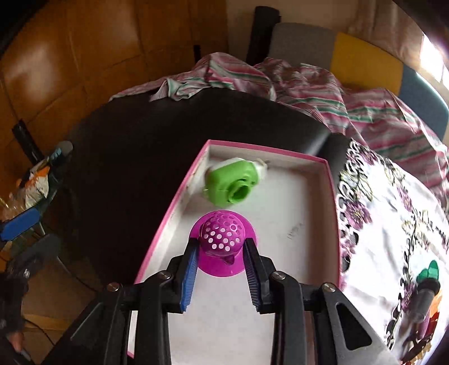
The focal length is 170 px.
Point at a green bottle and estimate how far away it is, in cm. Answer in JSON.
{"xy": [231, 179], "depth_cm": 18.2}
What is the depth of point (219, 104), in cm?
42.4
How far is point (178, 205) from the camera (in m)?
0.204
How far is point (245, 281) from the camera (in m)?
0.162
